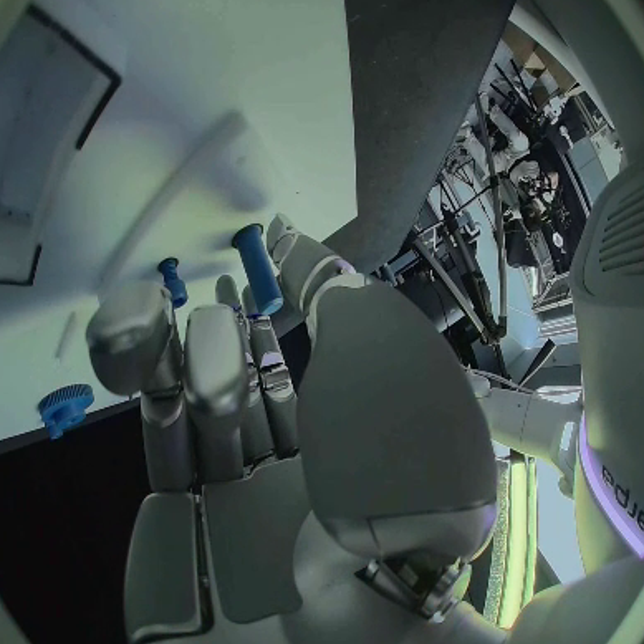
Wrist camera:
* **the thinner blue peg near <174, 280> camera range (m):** 0.102
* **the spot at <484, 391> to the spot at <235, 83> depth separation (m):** 0.321
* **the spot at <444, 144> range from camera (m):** 0.187
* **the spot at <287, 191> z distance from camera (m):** 0.126
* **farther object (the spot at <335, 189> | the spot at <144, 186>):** spot at <335, 189>
